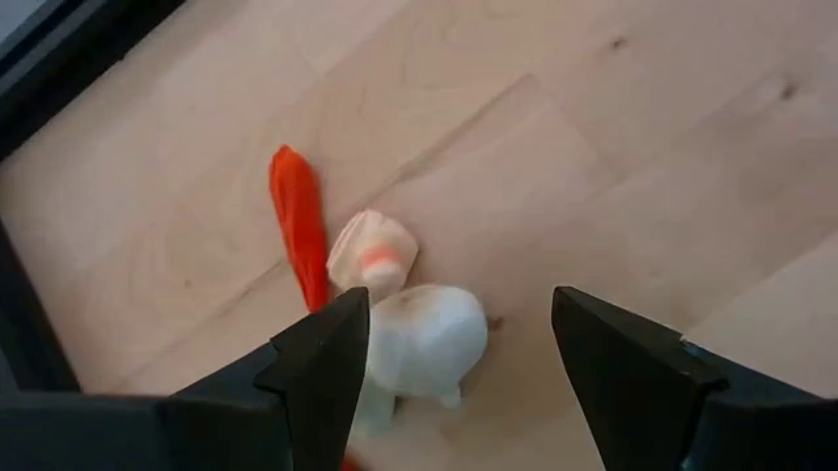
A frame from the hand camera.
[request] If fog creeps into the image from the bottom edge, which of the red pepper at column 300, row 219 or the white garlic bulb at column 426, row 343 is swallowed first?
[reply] the white garlic bulb
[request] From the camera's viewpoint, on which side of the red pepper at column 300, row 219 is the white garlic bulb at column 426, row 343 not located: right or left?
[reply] left
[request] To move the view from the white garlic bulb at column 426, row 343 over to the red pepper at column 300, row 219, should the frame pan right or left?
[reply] left
